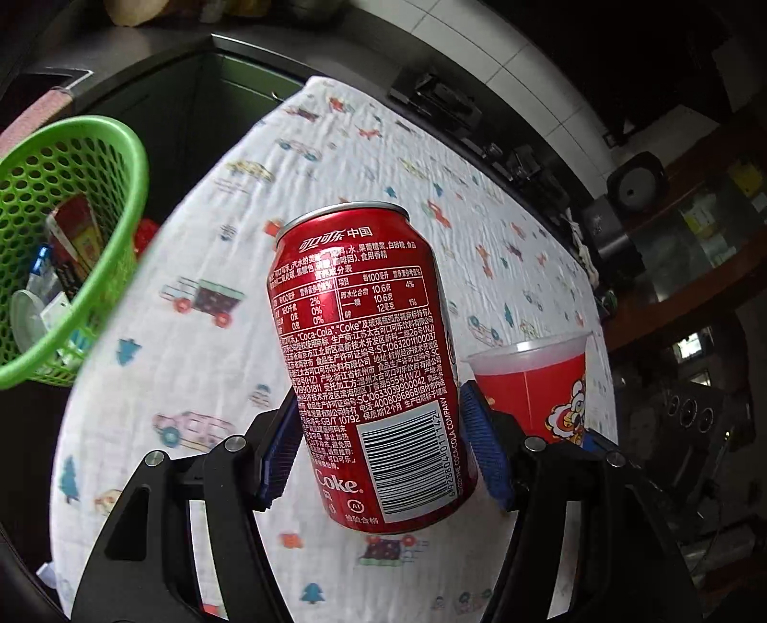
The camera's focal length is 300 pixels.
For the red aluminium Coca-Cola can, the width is 53 mm.
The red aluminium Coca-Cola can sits 79 mm from the camera.
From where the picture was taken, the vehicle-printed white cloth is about 182 mm away.
